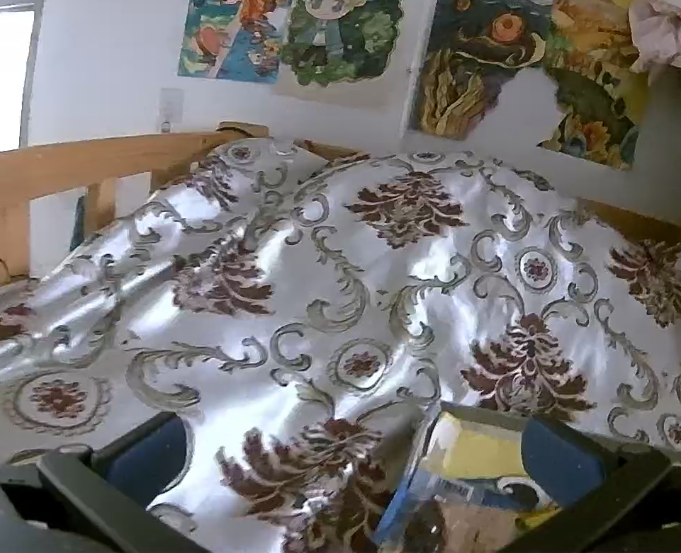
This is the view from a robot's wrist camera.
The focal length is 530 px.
Between the point at (x=434, y=324) and the point at (x=64, y=108), the object deeper in the scene is the point at (x=64, y=108).
The straight-line distance between the point at (x=335, y=40) and the point at (x=650, y=463) is 113.6 cm.
As far as I can tell, the point at (x=335, y=40) is 107.2 cm from the camera.
The point at (x=650, y=463) has a depth from the camera of 8.2 cm.
